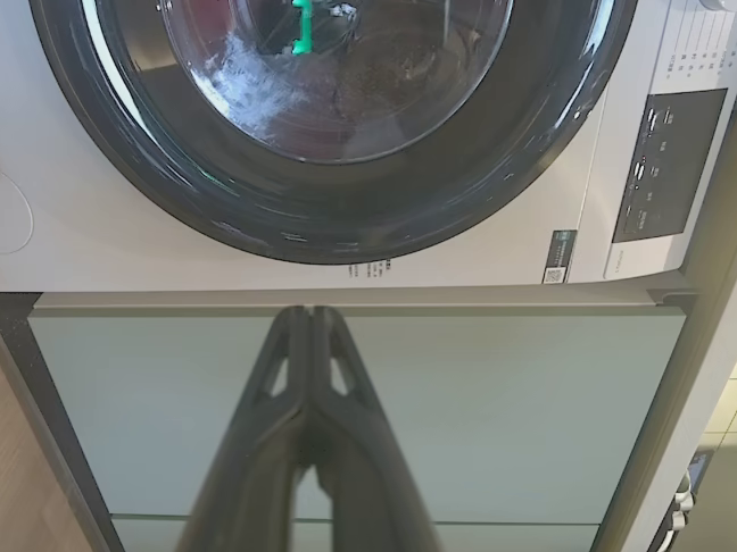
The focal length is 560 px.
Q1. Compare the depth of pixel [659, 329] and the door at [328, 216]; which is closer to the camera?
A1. door at [328, 216]

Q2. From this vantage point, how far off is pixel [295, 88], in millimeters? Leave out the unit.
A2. 513

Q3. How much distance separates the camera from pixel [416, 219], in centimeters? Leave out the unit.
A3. 54.3

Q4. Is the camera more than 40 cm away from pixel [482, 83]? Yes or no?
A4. yes

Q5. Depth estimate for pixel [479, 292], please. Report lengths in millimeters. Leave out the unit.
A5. 636

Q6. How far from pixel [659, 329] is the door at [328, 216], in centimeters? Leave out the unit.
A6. 41.3

